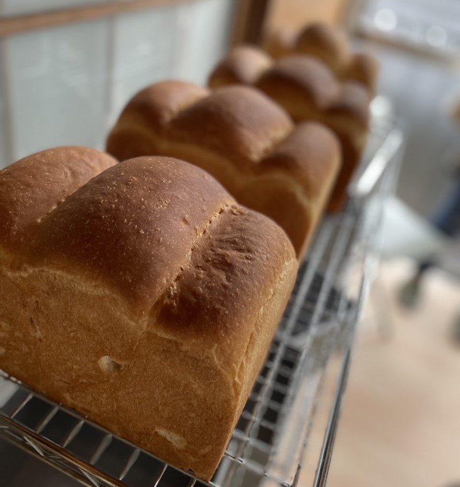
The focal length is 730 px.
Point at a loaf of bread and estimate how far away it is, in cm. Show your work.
Position in the image: (236, 148)
Opposite edges: (129, 102), (331, 188)
Span in the image = √((331 - 129)² + (188 - 102)²) = 220 px
Real span ≈ 15.7 cm
Depth = focal length · real span / span in the image = 730 · 15.7 / 220 = 52.1 cm
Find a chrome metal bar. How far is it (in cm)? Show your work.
Position in the image: (129, 463)
Opposite edges: (119, 479), (138, 449)
Span in the image = √((138 - 119)² + (479 - 449)²) = 36 px
Real span ≈ 2.0 cm
Depth = focal length · real span / span in the image = 730 · 2.0 / 36 = 40.6 cm
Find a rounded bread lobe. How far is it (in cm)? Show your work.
Position in the image: (131, 226)
Opposite edges: (38, 266), (223, 188)
Span in the image = √((223 - 38)² + (266 - 188)²) = 201 px
Real span ≈ 10.2 cm
Depth = focal length · real span / span in the image = 730 · 10.2 / 201 = 37.0 cm
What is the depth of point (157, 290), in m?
0.36
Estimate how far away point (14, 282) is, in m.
0.38
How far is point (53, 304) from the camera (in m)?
0.37
